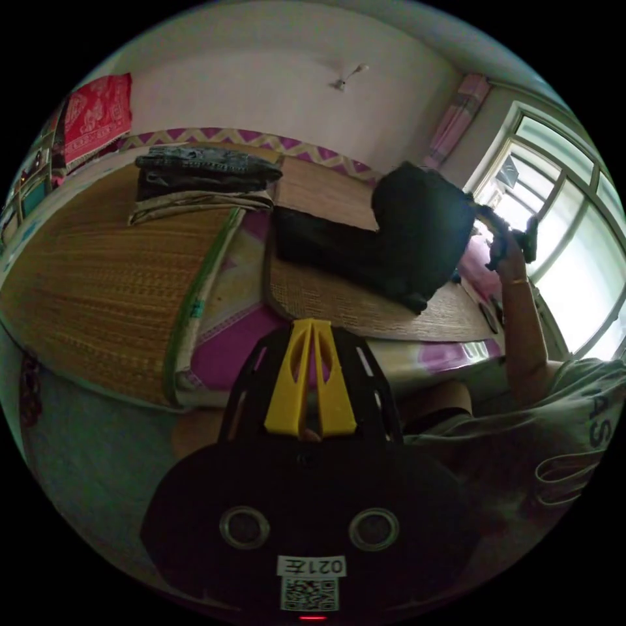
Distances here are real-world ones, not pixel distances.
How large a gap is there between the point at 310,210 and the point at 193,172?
1.234 ft

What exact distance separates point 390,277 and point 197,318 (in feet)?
1.255

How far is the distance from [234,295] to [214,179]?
330 millimetres

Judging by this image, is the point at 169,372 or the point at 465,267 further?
the point at 465,267

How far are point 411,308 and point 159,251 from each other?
1.804ft

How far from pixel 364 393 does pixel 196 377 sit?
0.211m

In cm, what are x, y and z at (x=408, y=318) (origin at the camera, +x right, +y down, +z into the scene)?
(21.4, 0.1, 39.9)

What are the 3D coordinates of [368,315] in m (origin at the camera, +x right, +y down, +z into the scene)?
(0.100, -0.006, 0.350)

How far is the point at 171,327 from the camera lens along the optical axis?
19.1cm

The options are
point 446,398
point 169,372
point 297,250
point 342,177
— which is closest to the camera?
point 169,372

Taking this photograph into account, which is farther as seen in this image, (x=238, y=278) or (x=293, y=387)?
(x=238, y=278)

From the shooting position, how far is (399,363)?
31.6 cm

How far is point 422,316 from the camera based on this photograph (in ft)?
1.405

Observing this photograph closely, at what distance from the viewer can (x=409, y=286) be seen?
0.401 meters

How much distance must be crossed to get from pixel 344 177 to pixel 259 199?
4.479 ft

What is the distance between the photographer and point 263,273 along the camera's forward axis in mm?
330

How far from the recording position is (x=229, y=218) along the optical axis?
1.208ft

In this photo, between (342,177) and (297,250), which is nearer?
(297,250)

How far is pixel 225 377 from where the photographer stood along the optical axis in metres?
0.208

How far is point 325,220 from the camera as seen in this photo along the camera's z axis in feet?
1.685

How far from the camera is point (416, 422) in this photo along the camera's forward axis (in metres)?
0.491

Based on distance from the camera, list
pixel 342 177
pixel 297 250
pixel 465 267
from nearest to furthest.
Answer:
pixel 297 250
pixel 465 267
pixel 342 177

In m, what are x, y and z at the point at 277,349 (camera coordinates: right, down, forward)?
(-0.020, 0.016, 0.094)
